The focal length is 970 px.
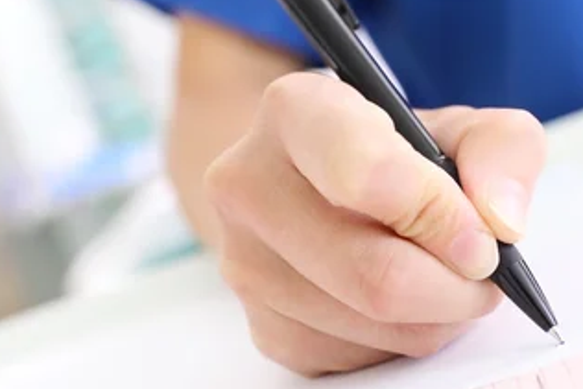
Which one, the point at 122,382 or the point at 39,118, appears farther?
the point at 39,118

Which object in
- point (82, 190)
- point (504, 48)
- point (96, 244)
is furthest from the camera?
point (82, 190)

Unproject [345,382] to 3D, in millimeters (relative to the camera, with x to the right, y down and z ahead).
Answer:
(15, 53, 274)

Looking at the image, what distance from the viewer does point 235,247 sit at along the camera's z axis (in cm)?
29

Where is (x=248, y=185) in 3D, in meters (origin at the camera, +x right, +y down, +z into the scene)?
(-0.01, 0.00, 0.27)

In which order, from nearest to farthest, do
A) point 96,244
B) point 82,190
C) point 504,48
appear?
point 504,48
point 96,244
point 82,190

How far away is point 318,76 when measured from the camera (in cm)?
25

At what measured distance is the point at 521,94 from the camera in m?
0.50

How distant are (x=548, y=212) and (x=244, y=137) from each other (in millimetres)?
117

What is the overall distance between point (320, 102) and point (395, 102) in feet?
0.07

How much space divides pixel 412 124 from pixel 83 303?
8.7 inches

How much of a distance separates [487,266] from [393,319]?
0.03m

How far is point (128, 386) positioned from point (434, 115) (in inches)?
5.4

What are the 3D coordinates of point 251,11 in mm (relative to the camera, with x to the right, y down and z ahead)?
(-21, -97, 519)

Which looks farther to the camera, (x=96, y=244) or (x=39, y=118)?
(x=39, y=118)

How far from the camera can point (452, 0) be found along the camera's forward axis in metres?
0.51

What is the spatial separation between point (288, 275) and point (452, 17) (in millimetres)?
285

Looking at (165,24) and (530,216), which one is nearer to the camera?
(530,216)

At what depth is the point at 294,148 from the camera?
0.25m

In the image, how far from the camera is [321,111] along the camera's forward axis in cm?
24

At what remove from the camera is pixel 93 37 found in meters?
1.49

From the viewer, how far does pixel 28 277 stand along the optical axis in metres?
1.34

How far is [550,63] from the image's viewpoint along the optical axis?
49 centimetres
